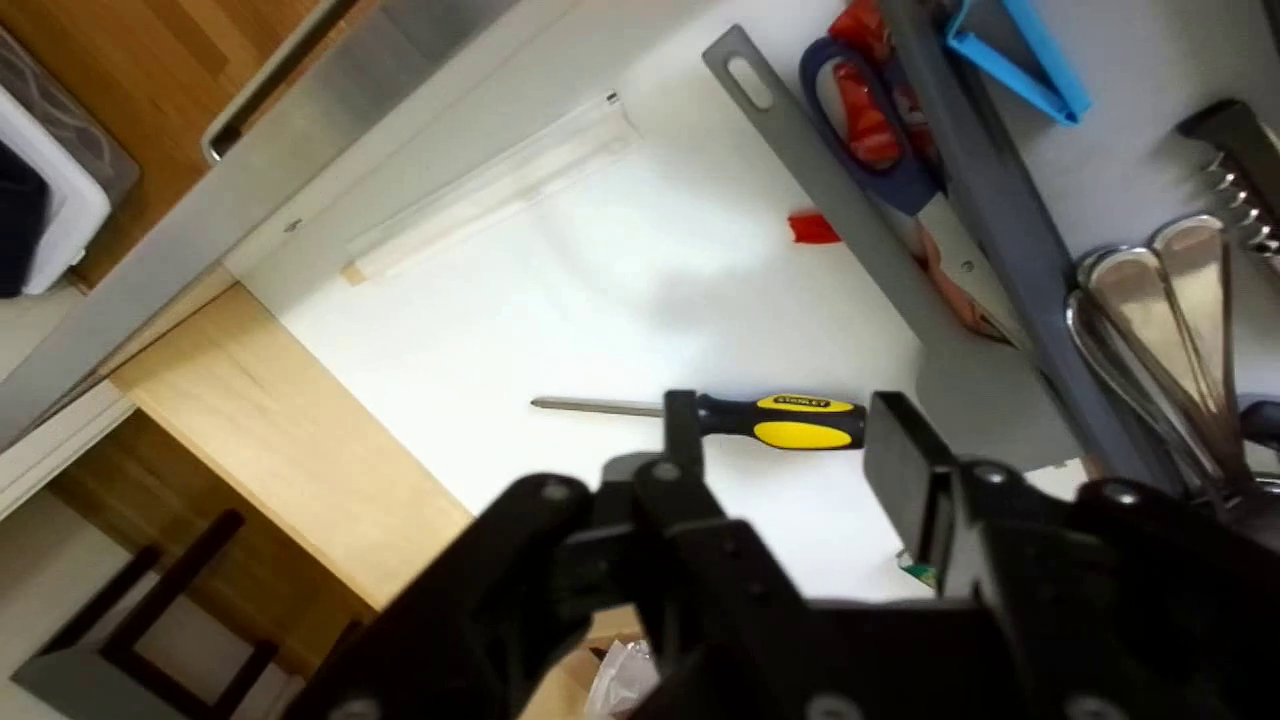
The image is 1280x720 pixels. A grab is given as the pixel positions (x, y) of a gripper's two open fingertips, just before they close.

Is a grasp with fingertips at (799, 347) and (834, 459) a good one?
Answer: Yes

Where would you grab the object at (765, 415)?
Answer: [[698, 405], [866, 386]]

